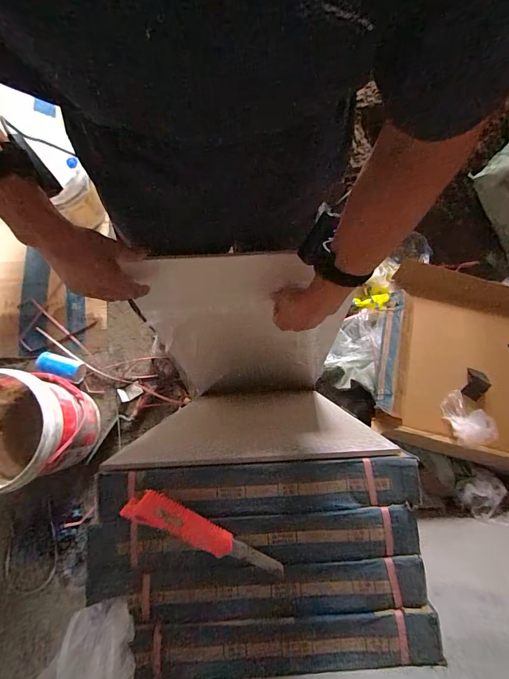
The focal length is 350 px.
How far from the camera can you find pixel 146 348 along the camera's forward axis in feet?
4.370

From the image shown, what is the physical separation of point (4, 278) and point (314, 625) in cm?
150.9

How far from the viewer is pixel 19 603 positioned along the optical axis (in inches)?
42.81

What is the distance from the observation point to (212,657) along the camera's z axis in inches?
15.83

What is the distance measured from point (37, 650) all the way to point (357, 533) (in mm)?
1206

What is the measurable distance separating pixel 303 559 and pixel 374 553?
0.296ft

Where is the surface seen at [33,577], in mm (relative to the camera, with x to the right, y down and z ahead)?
(-702, 759, 1116)

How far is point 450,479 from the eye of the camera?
0.995 metres

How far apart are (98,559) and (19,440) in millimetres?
453

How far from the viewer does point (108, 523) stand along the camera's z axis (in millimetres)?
1148

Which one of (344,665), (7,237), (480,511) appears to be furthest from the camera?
(7,237)

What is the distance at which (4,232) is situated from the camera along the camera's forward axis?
1.389 m

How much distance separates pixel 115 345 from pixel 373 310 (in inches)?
38.33

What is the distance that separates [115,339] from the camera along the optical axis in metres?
1.342

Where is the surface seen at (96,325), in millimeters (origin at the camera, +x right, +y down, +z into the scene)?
(-598, -48, 1352)

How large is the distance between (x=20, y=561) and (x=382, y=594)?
1221 millimetres

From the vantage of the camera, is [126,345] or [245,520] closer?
[245,520]

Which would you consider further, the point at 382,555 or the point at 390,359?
the point at 390,359

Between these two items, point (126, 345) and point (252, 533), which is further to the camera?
point (126, 345)

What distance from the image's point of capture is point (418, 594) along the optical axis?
411mm

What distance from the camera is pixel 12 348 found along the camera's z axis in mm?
1296

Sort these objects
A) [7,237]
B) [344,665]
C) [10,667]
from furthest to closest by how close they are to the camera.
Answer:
[7,237], [10,667], [344,665]

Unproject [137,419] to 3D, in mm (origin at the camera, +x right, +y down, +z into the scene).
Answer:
(-411, 285, 1237)
